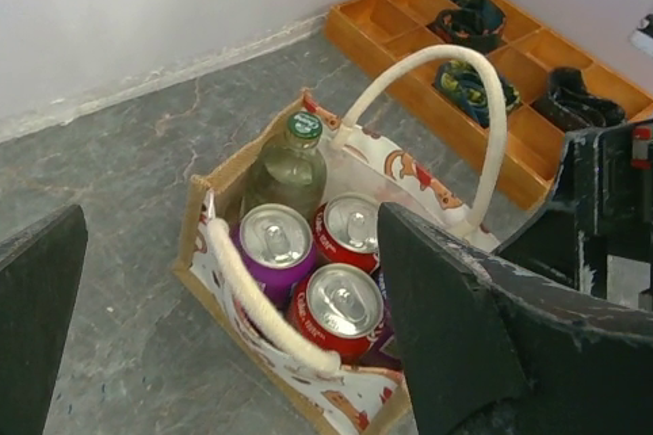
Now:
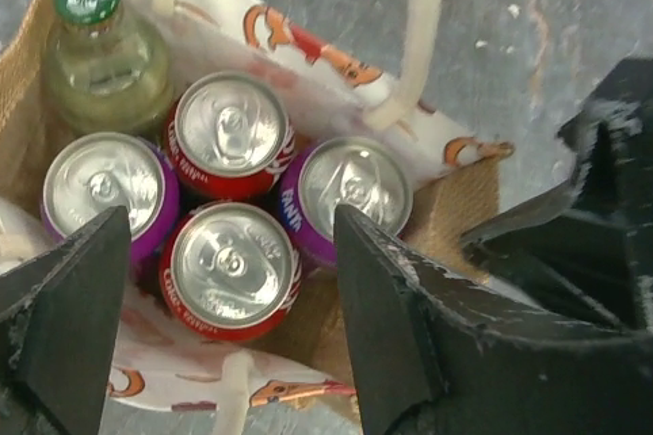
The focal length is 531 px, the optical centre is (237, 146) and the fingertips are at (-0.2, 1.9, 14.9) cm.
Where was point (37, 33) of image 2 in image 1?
[266, 138]
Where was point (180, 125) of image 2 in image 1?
[326, 215]
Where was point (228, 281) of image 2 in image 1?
[339, 308]
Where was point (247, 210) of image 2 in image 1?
[357, 273]
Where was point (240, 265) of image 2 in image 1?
[348, 301]
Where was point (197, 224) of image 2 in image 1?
[327, 270]
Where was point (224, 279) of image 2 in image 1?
[337, 306]
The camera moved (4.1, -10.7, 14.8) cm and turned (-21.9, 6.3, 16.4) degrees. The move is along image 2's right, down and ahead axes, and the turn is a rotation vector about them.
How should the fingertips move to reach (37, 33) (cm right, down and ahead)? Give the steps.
Same point in image 1: (266, 138)
Lens distortion: small
Without the rotation = (266, 138) rotated by (21.9, -6.3, -16.4) degrees = (173, -74)
Parallax in x = 173 - 37 = 136 px
Pixels from centre = 173 - 237 = -64 px
Depth = (focal length * move right - pixels from centre * move ahead) / parallax = (531 * 4.1 - (-64) * 14.8) / 136 = (2177.1 - (-947.2)) / 136 = 3124.3 / 136 = 23.0 cm
Right of the camera = (x - centre x) * depth / focal length = (37 - 237) * 23.0 / 531 = -8.7 cm
Down from the camera = (y - centre y) * depth / focal length = (33 - 146) * 23.0 / 531 = -4.9 cm
Offset = (right, down, depth) - fingertips = (-8.7, -4.9, 23.0) - (-0.2, 1.9, 14.9) = (-8.5, -6.8, 8.1) cm
Between the fingers? no
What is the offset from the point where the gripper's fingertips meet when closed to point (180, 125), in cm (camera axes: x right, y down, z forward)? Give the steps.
Same point in image 1: (326, 215)
Lens distortion: small
Without the rotation = (326, 215) rotated by (21.9, -6.3, -16.4) degrees = (255, -9)
Parallax in y = -9 - 125 = -134 px
Pixels from centre = -9 - 146 = -155 px
Depth = (focal length * move down - pixels from centre * move ahead) / parallax = (531 * (-10.7) - (-155) * 14.8) / (-134) = (-5681.7 - (-2294)) / (-134) = -3387.7 / (-134) = 25.3 cm
Right of the camera = (x - centre x) * depth / focal length = (180 - 237) * 25.3 / 531 = -2.7 cm
Down from the camera = (y - centre y) * depth / focal length = (125 - 146) * 25.3 / 531 = -1.0 cm
Offset = (right, down, depth) - fingertips = (-2.7, -1.0, 25.3) - (-0.2, 1.9, 14.9) = (-2.5, -2.9, 10.4) cm
Between the fingers? no
